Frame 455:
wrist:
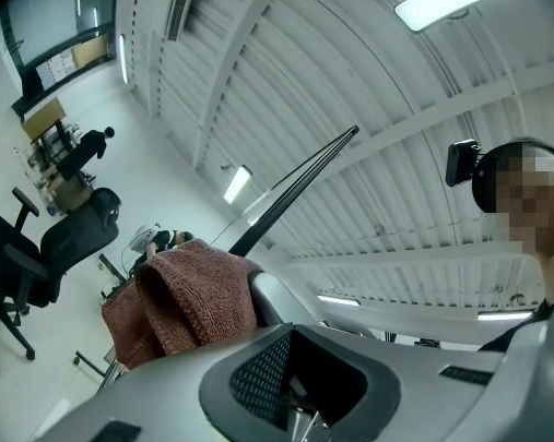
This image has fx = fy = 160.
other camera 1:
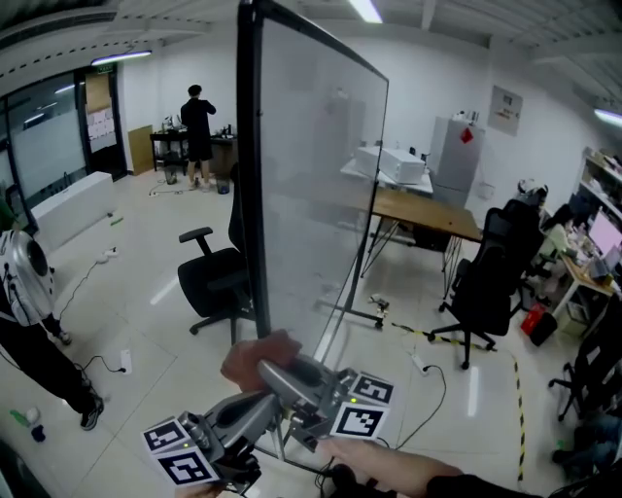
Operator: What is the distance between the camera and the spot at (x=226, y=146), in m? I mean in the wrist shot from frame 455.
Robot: Estimated at 2.68 m.
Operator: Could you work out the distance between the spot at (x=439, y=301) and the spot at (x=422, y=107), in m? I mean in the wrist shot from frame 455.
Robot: Just about 3.00 m.
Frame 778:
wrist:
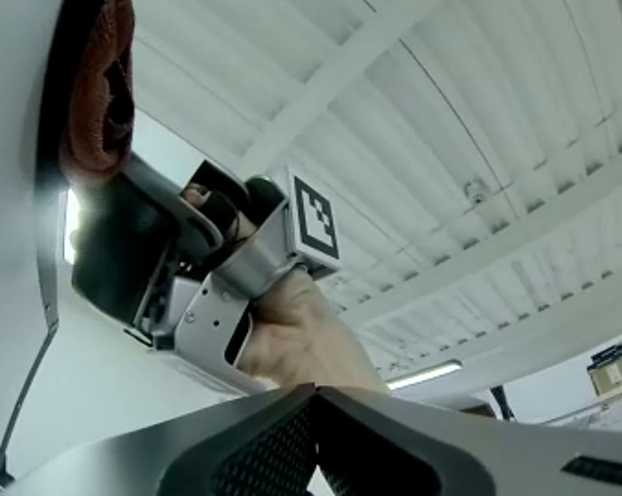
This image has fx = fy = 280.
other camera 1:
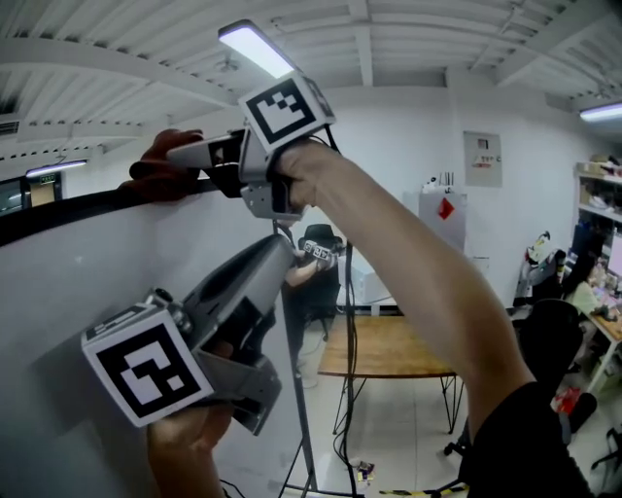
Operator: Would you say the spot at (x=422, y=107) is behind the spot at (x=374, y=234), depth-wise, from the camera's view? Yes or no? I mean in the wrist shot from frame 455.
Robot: No
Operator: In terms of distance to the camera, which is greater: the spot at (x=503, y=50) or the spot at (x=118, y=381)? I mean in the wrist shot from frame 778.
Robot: The spot at (x=118, y=381) is deeper.
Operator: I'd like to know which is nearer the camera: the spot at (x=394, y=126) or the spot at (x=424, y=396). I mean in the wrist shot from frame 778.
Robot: Should be the spot at (x=394, y=126).
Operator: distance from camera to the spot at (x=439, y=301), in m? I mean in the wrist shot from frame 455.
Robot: That's 1.83 m.
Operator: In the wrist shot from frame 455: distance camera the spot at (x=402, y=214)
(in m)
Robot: The depth is 1.54 m.
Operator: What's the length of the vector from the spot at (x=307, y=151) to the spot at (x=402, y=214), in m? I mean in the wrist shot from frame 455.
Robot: About 1.30 m apart.
